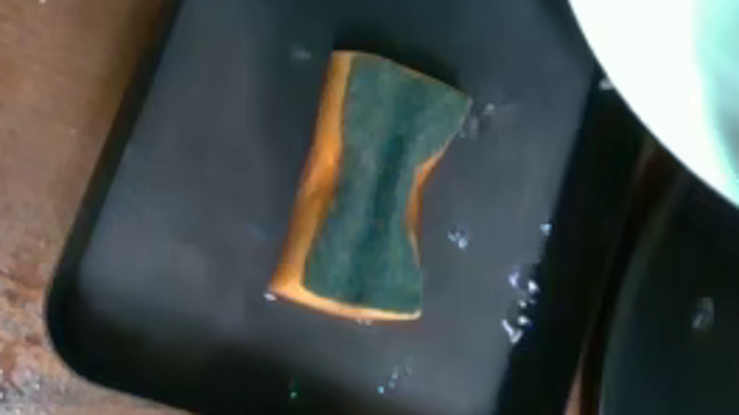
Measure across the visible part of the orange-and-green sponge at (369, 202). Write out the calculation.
True size ≈ 9.1 cm
Opposite edges: (339, 316), (405, 69)
Apparent size = √((405 − 339)² + (316 − 69)²) = 256 px
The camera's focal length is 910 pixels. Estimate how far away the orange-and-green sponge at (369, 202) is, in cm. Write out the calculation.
Distance = focal length × true size / apparent size = 910 × 9.1 / 256 = 32.3 cm
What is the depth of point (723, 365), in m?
0.399
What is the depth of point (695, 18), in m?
0.236
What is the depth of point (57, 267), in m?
0.310
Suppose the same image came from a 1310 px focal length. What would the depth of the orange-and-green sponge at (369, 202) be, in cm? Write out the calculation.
Distance = focal length × true size / apparent size = 1310 × 9.1 / 256 = 46.6 cm
